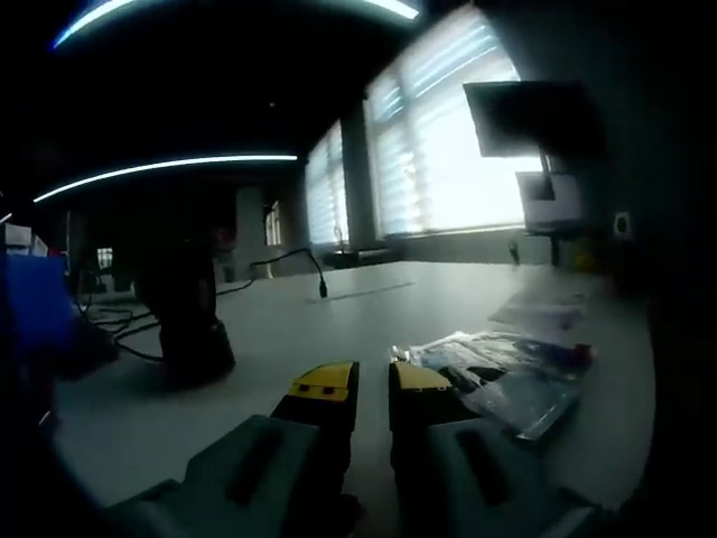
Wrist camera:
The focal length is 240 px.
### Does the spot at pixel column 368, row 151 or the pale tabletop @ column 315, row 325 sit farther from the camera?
the spot at pixel column 368, row 151

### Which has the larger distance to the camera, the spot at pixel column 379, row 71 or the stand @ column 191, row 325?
the spot at pixel column 379, row 71

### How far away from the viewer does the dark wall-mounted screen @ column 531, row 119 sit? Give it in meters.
roughly 0.717 m

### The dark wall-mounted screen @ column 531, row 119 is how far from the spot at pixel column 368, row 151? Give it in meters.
roughly 2.043 m

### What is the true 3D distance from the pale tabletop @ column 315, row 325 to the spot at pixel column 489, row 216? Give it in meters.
roughly 1.503 m

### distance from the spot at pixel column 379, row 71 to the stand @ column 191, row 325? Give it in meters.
roughly 3.231 m

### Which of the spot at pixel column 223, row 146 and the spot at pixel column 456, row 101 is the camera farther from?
the spot at pixel column 223, row 146

